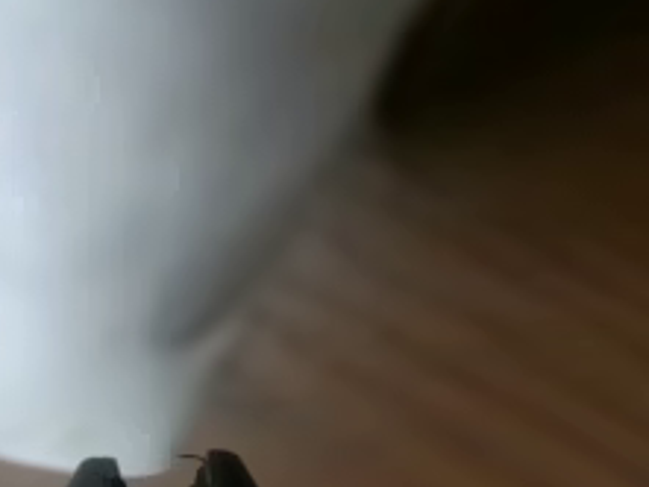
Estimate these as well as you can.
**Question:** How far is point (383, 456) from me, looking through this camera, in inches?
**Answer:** 5.8 inches

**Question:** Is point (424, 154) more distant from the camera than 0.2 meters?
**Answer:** nope

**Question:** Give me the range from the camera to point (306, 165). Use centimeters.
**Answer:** 11.6 centimeters

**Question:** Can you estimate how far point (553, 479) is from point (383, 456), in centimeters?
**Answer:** 2.4 centimeters

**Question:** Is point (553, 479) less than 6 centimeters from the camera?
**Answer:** nope

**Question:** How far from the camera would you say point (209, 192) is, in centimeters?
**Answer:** 11.5 centimeters

